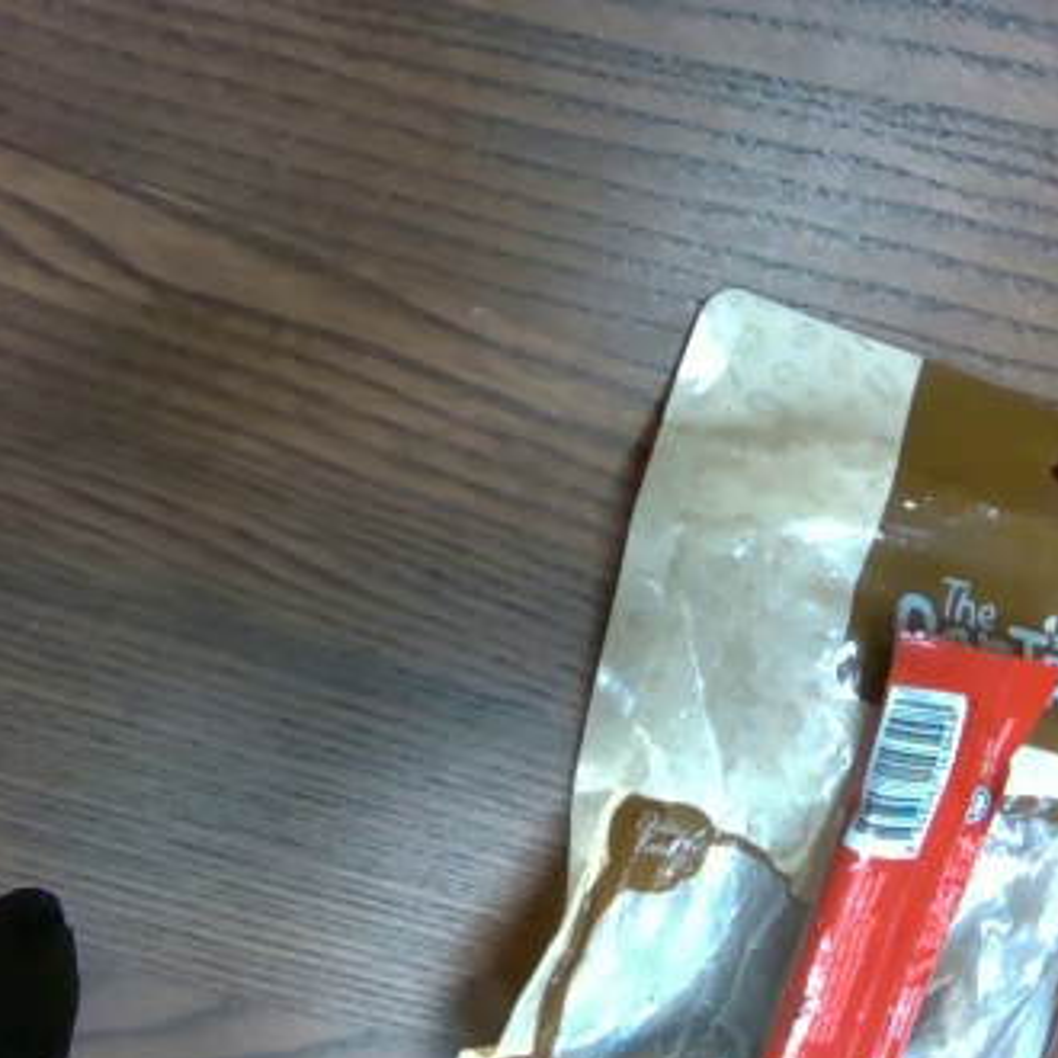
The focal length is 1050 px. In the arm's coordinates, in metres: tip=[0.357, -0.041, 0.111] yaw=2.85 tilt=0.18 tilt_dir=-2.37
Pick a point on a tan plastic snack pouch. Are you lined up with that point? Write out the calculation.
Tan plastic snack pouch: at (764, 642)
Going straight down, the gripper lands at: (552, 571)
Offset right in the image ≈ 0.041 m
Offset up in the image ≈ -0.012 m
Image right, in the arm's axes = (cos(yaw), sin(yaw)) = (cos(2.85), sin(2.85)) = (-0.958, 0.287)
Image up, in the arm's axes = (-sin(yaw), cos(yaw)) = (-0.287, -0.958)
Move = offset right × image right + offset up × image up = 0.041 × (-0.958, 0.287) + (-0.012) × (-0.287, -0.958) = (-0.036, 0.023) m
New position = tip + move = (0.357, -0.041) + (-0.036, 0.023) = (0.321, -0.018) m
Distance to move = √((-0.036)² + 0.023²) = 0.043 m
Lined up (within 0.02 m)? 0.043 ≥ 0.02, so no
